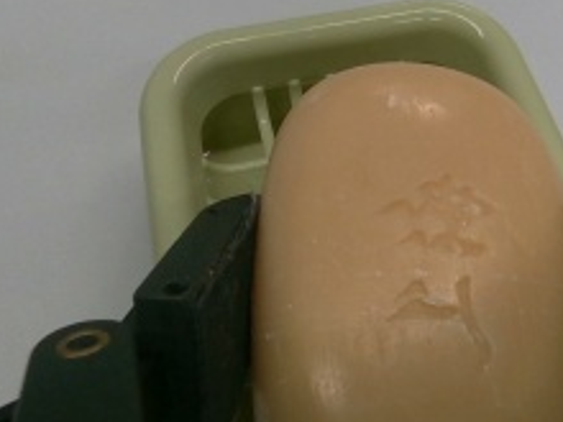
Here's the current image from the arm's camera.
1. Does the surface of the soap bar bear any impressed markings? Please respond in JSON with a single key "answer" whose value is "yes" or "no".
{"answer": "yes"}
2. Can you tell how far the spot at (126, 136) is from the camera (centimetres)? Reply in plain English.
Close to 15.4 cm.
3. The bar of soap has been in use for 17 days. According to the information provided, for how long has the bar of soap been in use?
17 days
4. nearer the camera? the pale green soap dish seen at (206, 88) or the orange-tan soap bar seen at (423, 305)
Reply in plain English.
The orange-tan soap bar is closer.
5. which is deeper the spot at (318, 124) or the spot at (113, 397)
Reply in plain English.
The more distant is the spot at (318, 124).
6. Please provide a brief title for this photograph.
Soap Bar Beside a Dark Gripper
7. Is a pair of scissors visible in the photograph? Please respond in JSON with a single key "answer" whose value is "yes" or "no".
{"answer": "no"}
